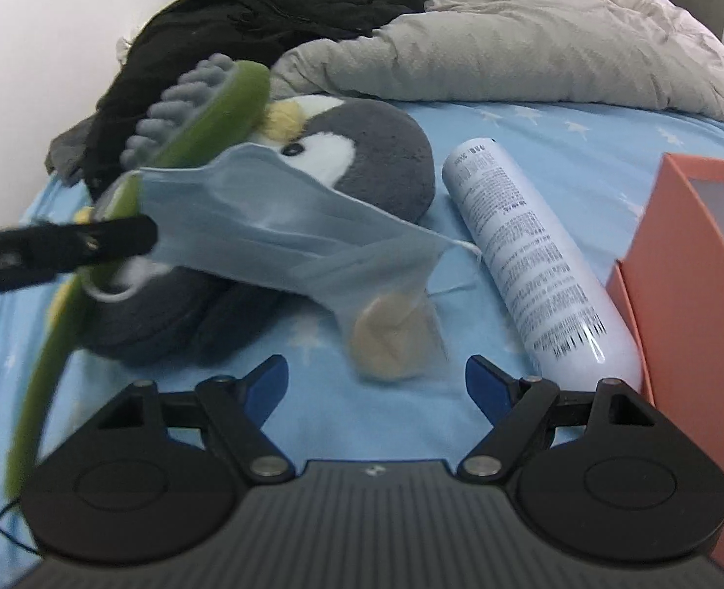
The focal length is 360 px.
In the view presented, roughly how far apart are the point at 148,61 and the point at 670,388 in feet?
1.871

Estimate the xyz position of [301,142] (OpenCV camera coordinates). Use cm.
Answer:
(-3.8, -9.3, 20.9)

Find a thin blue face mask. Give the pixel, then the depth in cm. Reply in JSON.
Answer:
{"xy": [283, 216], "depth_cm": 18.5}

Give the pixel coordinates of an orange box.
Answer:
(703, 289)

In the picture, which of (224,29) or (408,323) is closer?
(408,323)

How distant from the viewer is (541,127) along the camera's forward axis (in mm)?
324

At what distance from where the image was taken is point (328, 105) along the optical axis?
226mm

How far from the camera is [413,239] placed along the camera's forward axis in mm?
187

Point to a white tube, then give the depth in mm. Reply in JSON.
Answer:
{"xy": [533, 265], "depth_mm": 189}

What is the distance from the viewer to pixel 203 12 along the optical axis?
0.338 meters

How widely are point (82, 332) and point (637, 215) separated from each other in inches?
17.38

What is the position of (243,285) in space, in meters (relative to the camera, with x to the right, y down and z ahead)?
(-0.075, -0.005, 0.222)

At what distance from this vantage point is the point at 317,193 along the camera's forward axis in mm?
177

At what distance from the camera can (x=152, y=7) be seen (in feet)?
3.763

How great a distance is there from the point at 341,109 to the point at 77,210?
0.488 m

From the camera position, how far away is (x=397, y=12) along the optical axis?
0.394 m

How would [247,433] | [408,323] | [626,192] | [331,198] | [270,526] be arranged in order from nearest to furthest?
1. [270,526]
2. [247,433]
3. [331,198]
4. [408,323]
5. [626,192]

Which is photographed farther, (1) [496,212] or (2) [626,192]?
(2) [626,192]

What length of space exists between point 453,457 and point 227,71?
263 millimetres

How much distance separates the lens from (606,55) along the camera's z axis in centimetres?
28.1
